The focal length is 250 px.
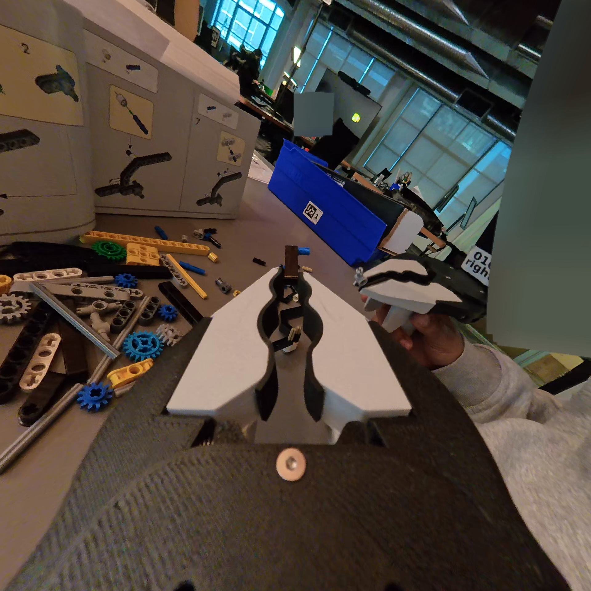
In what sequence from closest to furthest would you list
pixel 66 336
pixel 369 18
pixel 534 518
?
pixel 66 336 → pixel 534 518 → pixel 369 18

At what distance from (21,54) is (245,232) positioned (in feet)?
0.774

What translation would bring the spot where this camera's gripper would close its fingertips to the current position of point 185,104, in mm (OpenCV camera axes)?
(-101, -160, 74)

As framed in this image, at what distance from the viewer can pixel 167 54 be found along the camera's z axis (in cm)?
20.1

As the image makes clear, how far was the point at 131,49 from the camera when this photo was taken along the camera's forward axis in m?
0.179

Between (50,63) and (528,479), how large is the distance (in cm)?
40.1

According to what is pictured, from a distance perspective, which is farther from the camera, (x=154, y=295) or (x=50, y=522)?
(x=154, y=295)

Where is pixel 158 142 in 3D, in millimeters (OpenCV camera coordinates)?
(-124, -139, 225)

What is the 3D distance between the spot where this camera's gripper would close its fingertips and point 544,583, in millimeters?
134

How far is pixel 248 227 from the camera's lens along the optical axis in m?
0.366

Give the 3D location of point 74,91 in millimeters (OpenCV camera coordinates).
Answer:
(-132, -122, 148)

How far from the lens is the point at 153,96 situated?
20.4cm

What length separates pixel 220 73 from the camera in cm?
24.8

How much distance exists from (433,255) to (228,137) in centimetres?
473.9

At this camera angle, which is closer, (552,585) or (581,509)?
(552,585)

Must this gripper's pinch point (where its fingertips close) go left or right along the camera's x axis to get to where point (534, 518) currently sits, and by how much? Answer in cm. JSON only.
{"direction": "right", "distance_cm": 14.9}

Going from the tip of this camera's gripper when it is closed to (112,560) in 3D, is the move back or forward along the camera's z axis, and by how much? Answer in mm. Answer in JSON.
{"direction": "back", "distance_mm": 114}

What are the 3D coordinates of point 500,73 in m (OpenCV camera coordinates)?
(3.097, -3.343, 3.738)

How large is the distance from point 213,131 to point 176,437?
295 millimetres

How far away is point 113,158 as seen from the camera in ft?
0.671

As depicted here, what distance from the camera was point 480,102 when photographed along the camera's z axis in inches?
184.94

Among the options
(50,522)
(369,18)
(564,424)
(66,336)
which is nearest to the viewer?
(50,522)

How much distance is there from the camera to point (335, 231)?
49.2cm

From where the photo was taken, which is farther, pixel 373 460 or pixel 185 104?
pixel 185 104

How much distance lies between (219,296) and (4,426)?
14.6cm

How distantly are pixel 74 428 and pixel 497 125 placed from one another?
693.6cm

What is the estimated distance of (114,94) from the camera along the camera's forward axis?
18.4 cm
